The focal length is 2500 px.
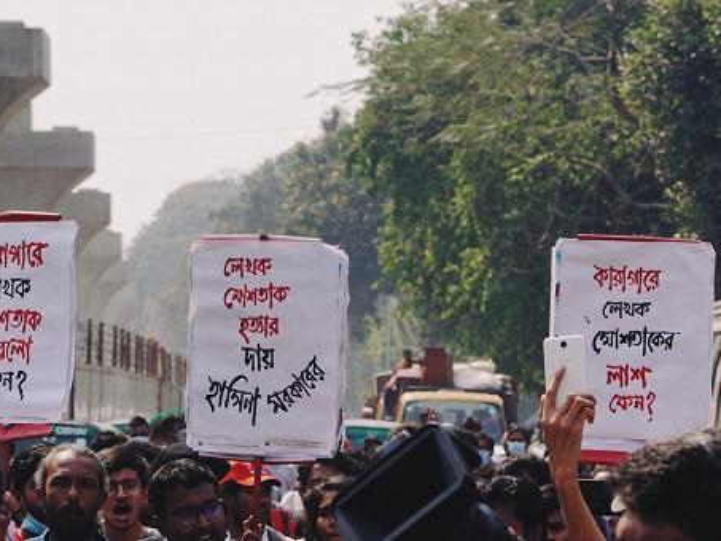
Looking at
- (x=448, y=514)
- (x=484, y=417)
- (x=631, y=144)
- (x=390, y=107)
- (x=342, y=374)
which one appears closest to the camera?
(x=448, y=514)

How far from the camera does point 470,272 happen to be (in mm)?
42002

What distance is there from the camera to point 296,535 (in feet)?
35.5

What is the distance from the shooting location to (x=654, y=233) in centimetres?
3732

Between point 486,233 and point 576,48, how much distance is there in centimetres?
330

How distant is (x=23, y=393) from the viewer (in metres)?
9.55

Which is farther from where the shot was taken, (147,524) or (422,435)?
(147,524)

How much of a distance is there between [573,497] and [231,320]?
5072mm

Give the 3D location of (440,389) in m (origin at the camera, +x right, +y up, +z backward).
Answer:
(1.16, -1.73, -36.44)

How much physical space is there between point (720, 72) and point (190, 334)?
78.6ft

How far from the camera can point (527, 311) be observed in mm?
41535

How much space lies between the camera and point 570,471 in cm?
433

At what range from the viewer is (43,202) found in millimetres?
44993

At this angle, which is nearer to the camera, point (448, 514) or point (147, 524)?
point (448, 514)

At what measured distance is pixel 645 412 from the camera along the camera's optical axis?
8.58m

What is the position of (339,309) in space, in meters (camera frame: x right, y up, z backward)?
(-0.07, -0.14, -9.00)

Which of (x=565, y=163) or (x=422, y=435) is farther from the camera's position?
(x=565, y=163)

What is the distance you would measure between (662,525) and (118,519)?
566 cm

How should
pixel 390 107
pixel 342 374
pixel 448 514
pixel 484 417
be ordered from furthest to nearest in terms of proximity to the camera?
pixel 390 107, pixel 484 417, pixel 342 374, pixel 448 514

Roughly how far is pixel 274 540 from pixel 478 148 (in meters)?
30.8

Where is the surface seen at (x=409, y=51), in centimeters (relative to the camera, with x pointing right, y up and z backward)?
(83, 370, -4225)

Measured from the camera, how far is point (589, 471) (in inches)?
492

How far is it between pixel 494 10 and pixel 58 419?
32567mm
